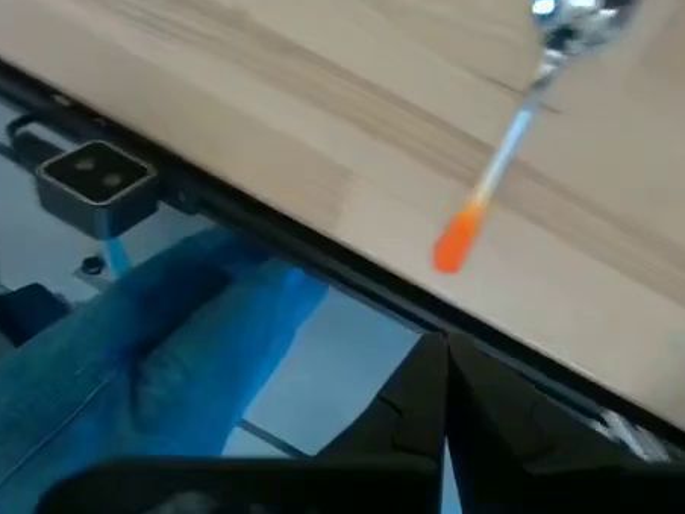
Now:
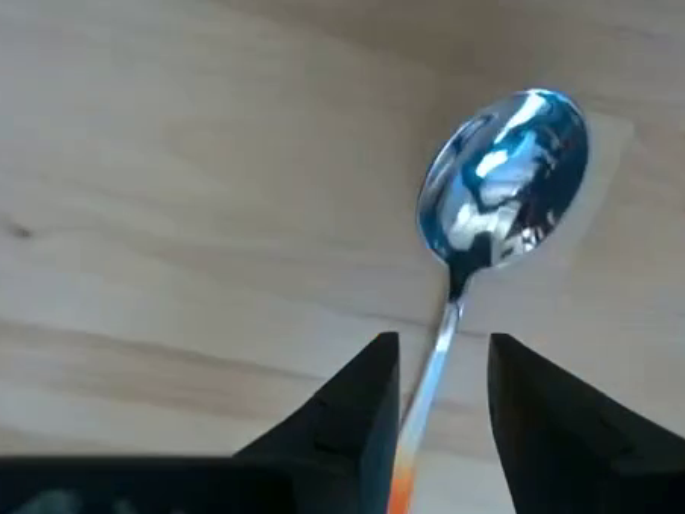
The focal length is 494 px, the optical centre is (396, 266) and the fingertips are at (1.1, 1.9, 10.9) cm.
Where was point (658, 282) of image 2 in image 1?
out of view
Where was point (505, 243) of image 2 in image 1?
[591, 18]
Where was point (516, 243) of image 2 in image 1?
[599, 19]
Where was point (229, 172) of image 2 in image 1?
out of view
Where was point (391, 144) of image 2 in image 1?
out of view
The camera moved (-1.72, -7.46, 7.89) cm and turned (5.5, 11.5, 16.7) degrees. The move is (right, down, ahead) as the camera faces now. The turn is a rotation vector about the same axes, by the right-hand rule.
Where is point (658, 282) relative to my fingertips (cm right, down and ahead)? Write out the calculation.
Match in image 1: out of view, so can't triangulate
Depth by eye ≈ 13.1 cm
Right of the camera = (x - centre x) · depth / focal length = (658 - 396) · 13.1 / 494 = 6.9 cm
Down from the camera = (y - centre y) · depth / focal length = (282 - 266) · 13.1 / 494 = 0.4 cm
From the fingertips = (right, down, depth) - fingertips = (6.9, 0.4, 13.1) - (1.1, 1.9, 10.9) = (5.8, -1.5, 2.2) cm
Would the fingertips close on that exact spot? no
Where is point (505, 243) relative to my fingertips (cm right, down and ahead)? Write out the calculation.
Match in image 1: (591, 18)
Lens distortion: small
With the camera's turn undone = (591, 18) rotated by (-5.5, -11.5, -16.7) degrees = (414, 56)
Shift in y = 56 - 243 = -187 px
Pixels from centre = 56 - 266 = -210 px
Depth = (focal length · move down - pixels from centre · move ahead) / shift = (494 · (-7.46) - (-210) · 7.89) / (-187) = (-3685.24 - (-1656.9)) / (-187) = -2028.34 / (-187) = 10.8 cm
Right of the camera = (x - centre x) · depth / focal length = (505 - 396) · 10.8 / 494 = 2.4 cm
Down from the camera = (y - centre y) · depth / focal length = (243 - 266) · 10.8 / 494 = -0.5 cm
From the fingertips = (right, down, depth) - fingertips = (2.4, -0.5, 10.8) - (1.1, 1.9, 10.9) = (1.3, -2.4, -0.1) cm
Would the fingertips close on that exact spot? no
